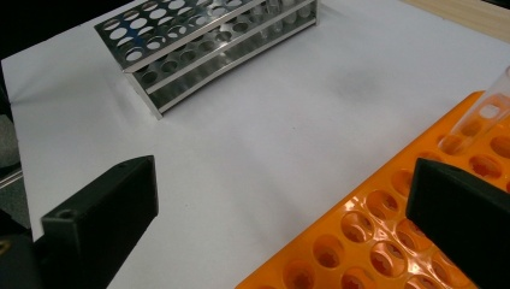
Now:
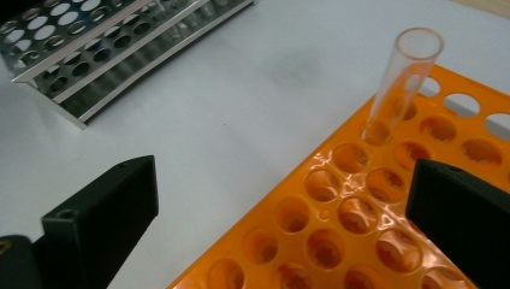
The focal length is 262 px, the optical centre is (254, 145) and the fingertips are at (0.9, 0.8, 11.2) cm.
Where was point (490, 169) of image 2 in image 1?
out of view
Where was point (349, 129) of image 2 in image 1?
[427, 138]
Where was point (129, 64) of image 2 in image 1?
[210, 65]
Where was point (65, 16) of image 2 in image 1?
[164, 19]
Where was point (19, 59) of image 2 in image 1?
[127, 53]
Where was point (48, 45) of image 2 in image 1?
[152, 43]
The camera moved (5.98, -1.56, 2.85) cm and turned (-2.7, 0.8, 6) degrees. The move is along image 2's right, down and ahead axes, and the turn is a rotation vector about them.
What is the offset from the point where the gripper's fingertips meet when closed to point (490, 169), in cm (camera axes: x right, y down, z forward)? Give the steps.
In image 1: out of view, so can't triangulate
Depth by eye ≈ 12.7 cm
Right of the camera ≈ 11.6 cm
Down from the camera ≈ 1.2 cm
From the fingertips = (right, down, depth) - fingertips = (11.6, 1.2, 12.7) - (0.9, 0.8, 11.2) = (10.7, 0.4, 1.5) cm
Would closing now pinch that exact spot? no
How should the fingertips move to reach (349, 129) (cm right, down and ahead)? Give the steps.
In image 1: (427, 138)
Lens distortion: small
Corrected for the turn = (427, 138) rotated by (2.7, -0.8, -6) degrees = (420, 108)
Parallax in x = 420 - 349 = 71 px
Pixels from centre = 420 - 254 = 166 px
Depth = (focal length · move right - pixels from centre · move ahead) / parallax = (262 · 5.98 - 166 · 2.85) / 71 = (1566.76 - 473.1) / 71 = 1093.66 / 71 = 15.4 cm
Right of the camera = (x - centre x) · depth / focal length = (349 - 254) · 15.4 / 262 = 5.6 cm
Down from the camera = (y - centre y) · depth / focal length = (129 - 145) · 15.4 / 262 = -0.9 cm
From the fingertips = (right, down, depth) - fingertips = (5.6, -0.9, 15.4) - (0.9, 0.8, 11.2) = (4.7, -1.7, 4.2) cm
Would closing now pinch that exact spot? no
